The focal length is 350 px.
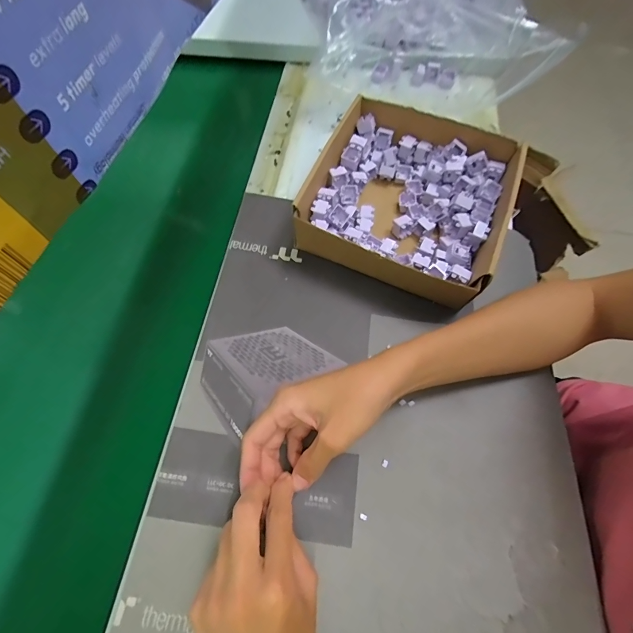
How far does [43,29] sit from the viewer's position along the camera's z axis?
11.7cm

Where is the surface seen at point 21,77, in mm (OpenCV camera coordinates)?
(-96, -78, 113)

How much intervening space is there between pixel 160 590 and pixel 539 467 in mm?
331

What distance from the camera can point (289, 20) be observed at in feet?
2.02

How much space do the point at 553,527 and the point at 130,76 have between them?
42.5cm

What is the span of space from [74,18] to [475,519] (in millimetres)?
391

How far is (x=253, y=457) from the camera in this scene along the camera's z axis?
0.890ft

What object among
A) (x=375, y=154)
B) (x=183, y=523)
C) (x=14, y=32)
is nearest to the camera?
(x=14, y=32)

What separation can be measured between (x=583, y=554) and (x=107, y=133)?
43.8 cm

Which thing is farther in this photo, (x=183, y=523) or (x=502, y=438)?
(x=502, y=438)

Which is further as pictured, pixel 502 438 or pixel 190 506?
pixel 502 438

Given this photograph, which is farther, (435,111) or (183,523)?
(435,111)

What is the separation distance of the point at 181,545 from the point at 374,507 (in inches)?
6.26

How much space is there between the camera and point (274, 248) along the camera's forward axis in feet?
1.35

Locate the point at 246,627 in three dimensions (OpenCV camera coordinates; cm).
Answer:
(-3.9, 17.4, 19.6)

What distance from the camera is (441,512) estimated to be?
0.29m

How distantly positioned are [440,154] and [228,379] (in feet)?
1.19

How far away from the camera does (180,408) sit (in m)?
0.33

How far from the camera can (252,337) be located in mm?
360

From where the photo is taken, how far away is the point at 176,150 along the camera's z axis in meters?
0.51

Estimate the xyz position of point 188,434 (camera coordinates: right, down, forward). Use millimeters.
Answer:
(-115, 106, 315)

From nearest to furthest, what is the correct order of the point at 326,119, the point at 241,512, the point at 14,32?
the point at 14,32, the point at 241,512, the point at 326,119

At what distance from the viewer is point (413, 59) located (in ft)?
1.78
